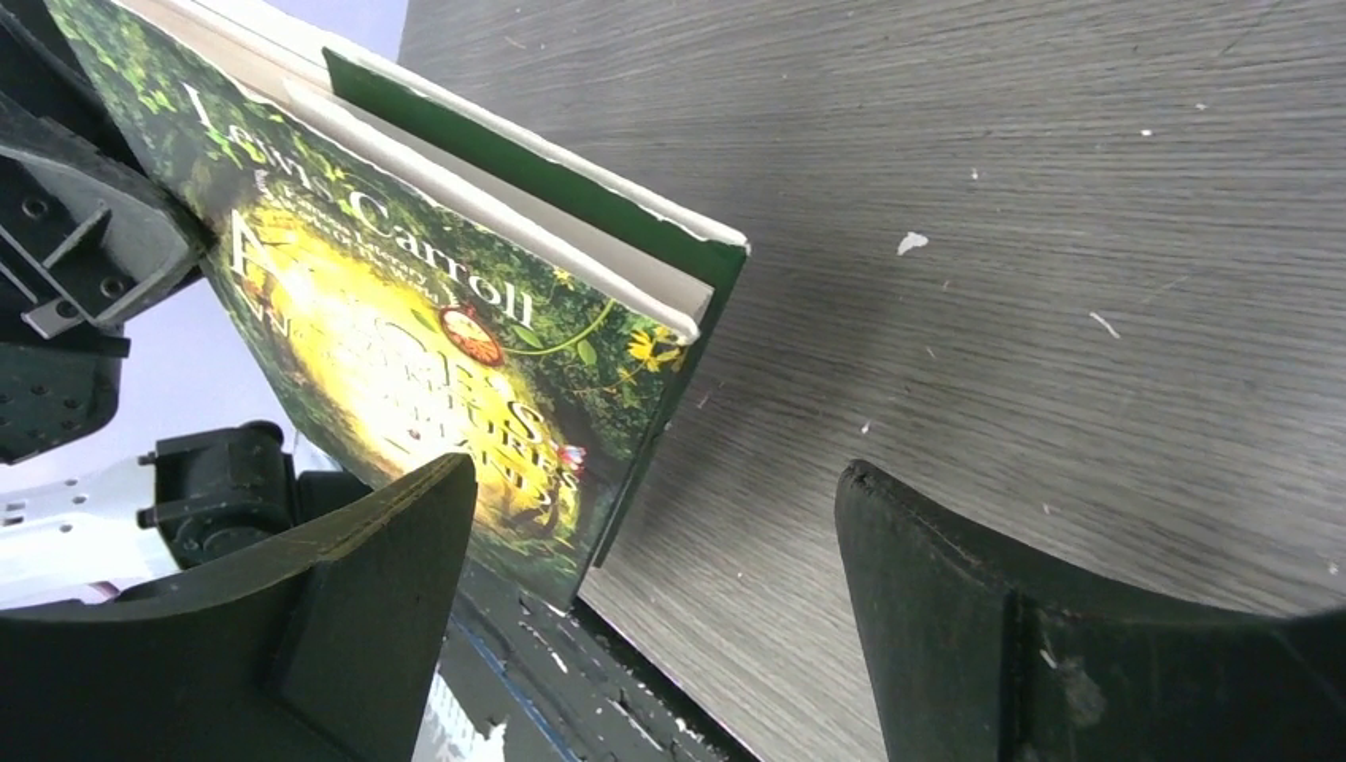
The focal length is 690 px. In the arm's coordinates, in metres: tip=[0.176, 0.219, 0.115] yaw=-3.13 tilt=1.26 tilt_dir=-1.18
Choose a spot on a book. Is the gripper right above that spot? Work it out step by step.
Book: pixel (473, 294)
Spot straight below the gripper: (905, 490)
Offset right in the image ≈ -0.008 m
Offset up in the image ≈ 0.033 m
Image right, in the arm's axes = (cos(yaw), sin(yaw)) = (cos(-3.13), sin(-3.13)) = (-1.000, -0.012)
Image up, in the arm's axes = (-sin(yaw), cos(yaw)) = (0.012, -1.000)
Move = offset right × image right + offset up × image up = -0.008 × (-1.000, -0.012) + 0.033 × (0.012, -1.000) = (0.008, -0.033) m
Target = tip + move = (0.176, 0.219) + (0.008, -0.033) = (0.184, 0.186) m
Distance to move = √(0.008² + (-0.033)²) = 0.034 m
Lined up (within 0.02 m)? 0.034 ≥ 0.02, so no
